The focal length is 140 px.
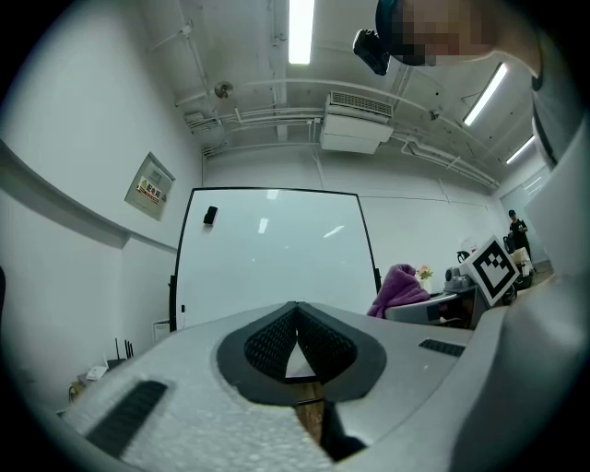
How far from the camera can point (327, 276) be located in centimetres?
76.2

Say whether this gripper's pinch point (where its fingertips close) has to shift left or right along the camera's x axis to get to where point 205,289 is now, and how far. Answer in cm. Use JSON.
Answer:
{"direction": "left", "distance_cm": 47.6}

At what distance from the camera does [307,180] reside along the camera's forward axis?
1.877 metres

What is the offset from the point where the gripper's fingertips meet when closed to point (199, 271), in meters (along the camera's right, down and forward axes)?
(-0.520, 0.157, 0.541)

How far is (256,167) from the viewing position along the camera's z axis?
6.318 feet

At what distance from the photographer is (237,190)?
859 mm

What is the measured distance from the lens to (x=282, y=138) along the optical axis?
78.28 inches

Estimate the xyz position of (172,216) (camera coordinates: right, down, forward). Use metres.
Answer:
(-1.405, -0.187, 1.300)

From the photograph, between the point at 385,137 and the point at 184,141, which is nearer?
the point at 184,141

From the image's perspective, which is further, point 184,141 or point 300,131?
point 300,131

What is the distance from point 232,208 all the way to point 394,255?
6.155 ft

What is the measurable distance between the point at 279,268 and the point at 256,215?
0.346 metres

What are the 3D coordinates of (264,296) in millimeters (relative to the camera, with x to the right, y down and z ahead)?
(-158, 329, 669)

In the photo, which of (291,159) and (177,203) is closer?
(177,203)

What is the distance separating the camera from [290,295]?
2.271 ft

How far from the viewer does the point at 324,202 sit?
0.942 meters

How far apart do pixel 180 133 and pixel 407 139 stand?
3.223 metres

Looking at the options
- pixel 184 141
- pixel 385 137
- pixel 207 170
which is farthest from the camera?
pixel 207 170

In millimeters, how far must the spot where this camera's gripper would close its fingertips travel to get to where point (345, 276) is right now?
755

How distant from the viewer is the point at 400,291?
0.509 ft

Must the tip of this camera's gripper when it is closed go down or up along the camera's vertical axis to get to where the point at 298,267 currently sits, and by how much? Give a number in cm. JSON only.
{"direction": "down", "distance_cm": 14.2}

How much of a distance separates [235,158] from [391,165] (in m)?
2.676

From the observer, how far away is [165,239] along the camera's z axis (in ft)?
3.855

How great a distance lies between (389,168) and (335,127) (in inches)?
49.71

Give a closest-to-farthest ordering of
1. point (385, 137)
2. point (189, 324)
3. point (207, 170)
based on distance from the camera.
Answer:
point (189, 324)
point (385, 137)
point (207, 170)

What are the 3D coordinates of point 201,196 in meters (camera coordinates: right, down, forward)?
(-0.614, -0.234, 0.802)

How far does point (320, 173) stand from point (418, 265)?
6.189 ft
